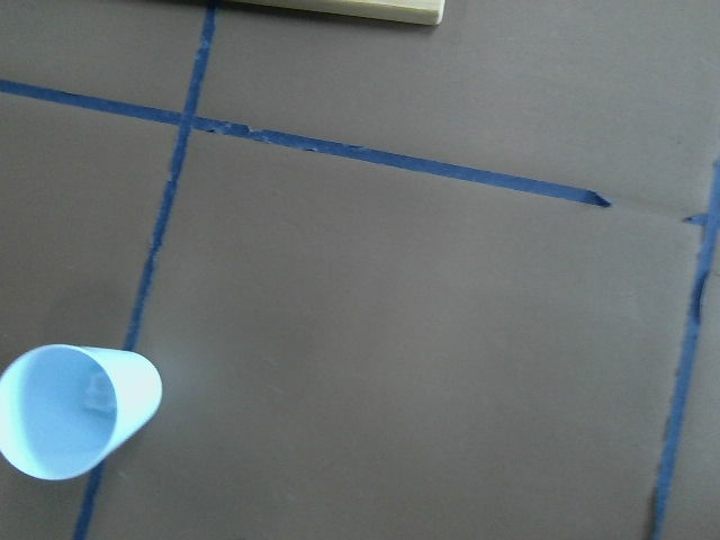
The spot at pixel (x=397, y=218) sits 382 millimetres from the camera.
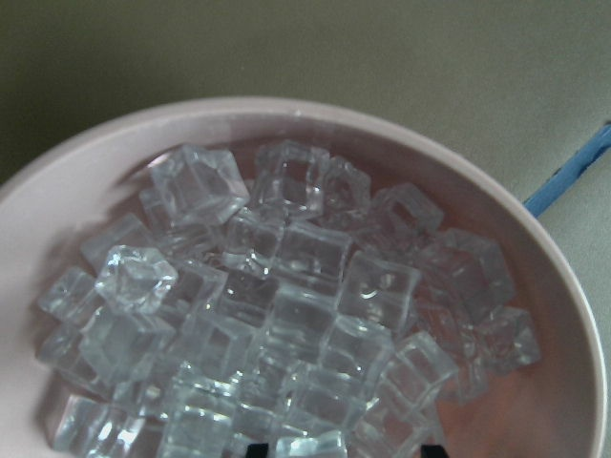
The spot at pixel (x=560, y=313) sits 127 millimetres from the camera.
